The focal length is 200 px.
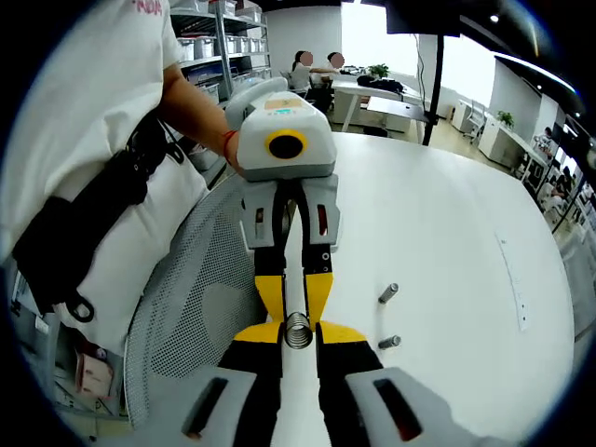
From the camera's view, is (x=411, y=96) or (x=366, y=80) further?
(x=366, y=80)

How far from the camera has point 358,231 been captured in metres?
0.387

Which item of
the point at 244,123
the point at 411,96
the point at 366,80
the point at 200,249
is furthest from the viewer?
the point at 366,80

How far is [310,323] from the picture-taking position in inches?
5.27

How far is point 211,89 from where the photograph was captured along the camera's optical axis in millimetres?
1348

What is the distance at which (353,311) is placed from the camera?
28.6cm

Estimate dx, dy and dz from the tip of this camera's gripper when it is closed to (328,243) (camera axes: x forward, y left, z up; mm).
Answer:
(23, -16, 52)

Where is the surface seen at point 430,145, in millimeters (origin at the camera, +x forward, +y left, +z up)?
(2253, -1913, 1267)

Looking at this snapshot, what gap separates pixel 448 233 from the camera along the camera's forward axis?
36.6 centimetres

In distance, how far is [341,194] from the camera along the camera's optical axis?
1.515 feet

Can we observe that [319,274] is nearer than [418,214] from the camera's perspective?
Yes

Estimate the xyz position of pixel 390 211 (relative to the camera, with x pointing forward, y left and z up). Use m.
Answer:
(0.418, -0.205, 0.045)

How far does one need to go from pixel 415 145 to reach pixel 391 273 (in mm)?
609

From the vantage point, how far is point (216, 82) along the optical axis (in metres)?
1.457

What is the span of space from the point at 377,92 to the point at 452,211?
180.6 cm

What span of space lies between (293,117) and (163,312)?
0.818 feet

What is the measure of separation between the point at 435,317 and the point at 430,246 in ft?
0.504

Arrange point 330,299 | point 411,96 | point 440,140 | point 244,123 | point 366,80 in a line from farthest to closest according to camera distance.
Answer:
1. point 440,140
2. point 366,80
3. point 411,96
4. point 330,299
5. point 244,123

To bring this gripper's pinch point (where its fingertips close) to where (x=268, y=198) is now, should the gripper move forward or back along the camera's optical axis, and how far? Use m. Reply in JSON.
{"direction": "forward", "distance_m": 0.035}

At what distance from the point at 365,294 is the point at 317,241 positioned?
0.206m

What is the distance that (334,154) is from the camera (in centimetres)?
13.9

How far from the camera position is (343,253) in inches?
14.04

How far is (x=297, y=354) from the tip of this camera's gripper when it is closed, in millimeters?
172

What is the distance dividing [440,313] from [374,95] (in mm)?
2082

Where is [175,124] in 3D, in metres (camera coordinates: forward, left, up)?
(0.219, 0.189, 0.161)

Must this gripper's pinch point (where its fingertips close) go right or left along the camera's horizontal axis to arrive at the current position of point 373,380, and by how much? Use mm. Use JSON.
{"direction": "right", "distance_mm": 20}
